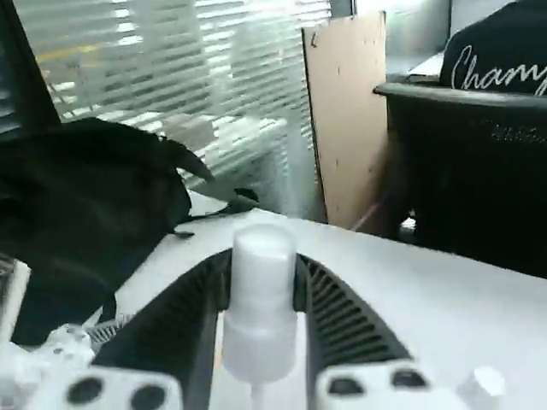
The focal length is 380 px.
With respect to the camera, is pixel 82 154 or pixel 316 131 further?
pixel 316 131

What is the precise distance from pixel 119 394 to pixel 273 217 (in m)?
0.59

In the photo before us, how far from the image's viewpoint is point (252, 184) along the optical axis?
968 millimetres

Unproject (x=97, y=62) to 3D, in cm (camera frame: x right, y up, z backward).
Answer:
(-31.8, 24.6, -66.7)

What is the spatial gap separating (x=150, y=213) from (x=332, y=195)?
2.192 ft

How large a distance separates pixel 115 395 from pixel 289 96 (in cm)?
98.7

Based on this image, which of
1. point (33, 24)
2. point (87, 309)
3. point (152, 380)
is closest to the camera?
point (152, 380)

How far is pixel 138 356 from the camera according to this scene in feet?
0.28

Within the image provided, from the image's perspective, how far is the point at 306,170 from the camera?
3.595 feet

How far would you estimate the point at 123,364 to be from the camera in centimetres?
8.1

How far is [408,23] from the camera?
1.44 meters

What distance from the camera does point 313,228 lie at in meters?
0.61

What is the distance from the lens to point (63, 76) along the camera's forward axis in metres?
0.64

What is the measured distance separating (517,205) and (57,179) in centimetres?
60.2

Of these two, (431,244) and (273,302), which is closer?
(273,302)

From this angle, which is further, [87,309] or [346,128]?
[346,128]

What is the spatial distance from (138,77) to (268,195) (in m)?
0.43

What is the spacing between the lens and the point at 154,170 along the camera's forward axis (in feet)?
2.05

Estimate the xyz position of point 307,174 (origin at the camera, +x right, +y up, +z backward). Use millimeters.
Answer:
(71, 88, -1102)

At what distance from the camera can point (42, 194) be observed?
495 millimetres

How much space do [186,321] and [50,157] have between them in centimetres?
52.0

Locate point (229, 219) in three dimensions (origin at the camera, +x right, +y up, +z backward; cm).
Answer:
(-9.2, -2.5, -67.1)

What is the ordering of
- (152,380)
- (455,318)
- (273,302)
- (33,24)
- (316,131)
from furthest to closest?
(316,131) > (33,24) > (455,318) > (273,302) > (152,380)
